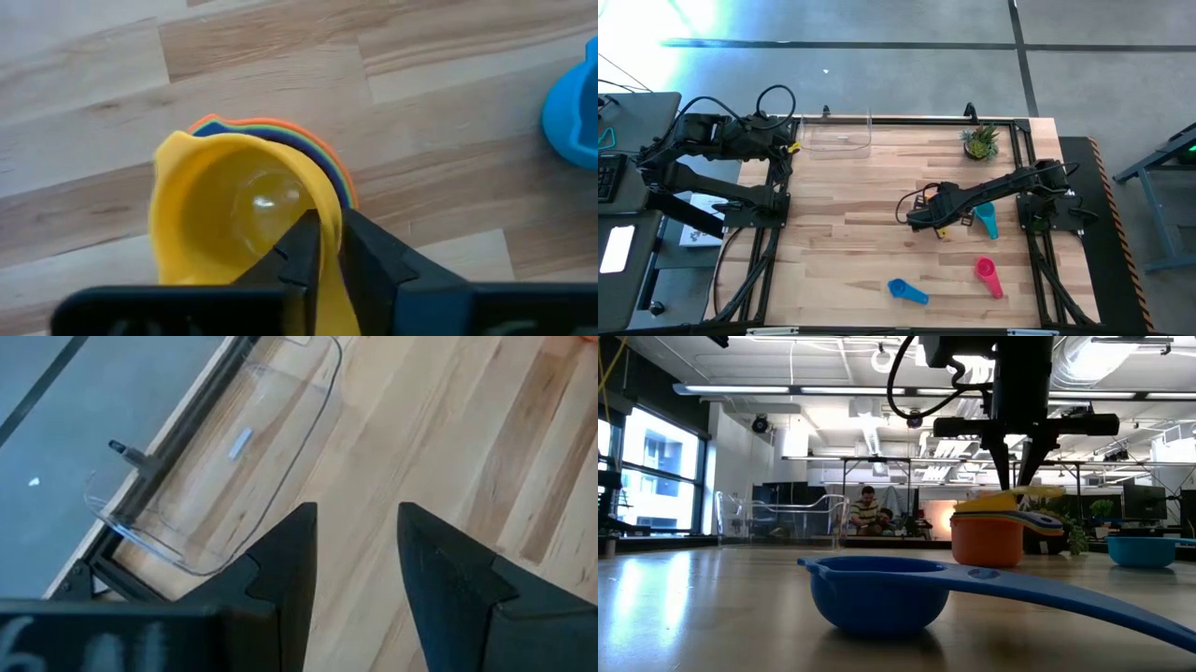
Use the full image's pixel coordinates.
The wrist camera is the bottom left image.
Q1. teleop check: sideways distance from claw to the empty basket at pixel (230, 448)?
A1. 12.6 cm to the left

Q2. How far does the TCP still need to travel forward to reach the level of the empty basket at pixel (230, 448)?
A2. 36.1 cm

